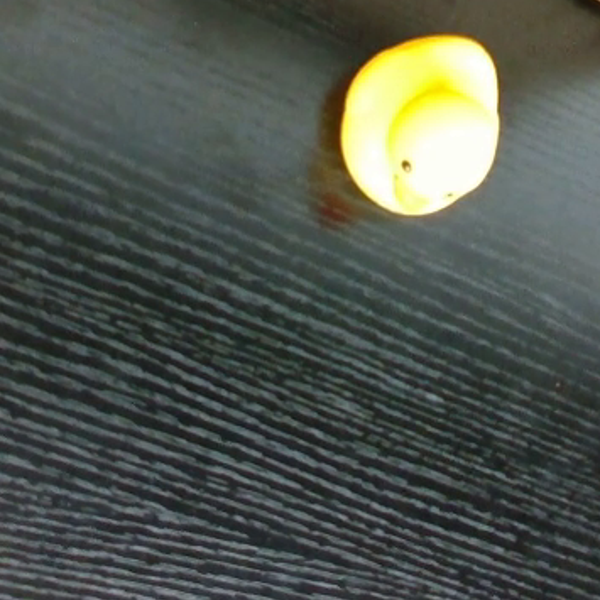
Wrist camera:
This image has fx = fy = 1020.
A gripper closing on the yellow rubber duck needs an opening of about 4.3 cm.
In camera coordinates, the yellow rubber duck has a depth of 27.3 cm.
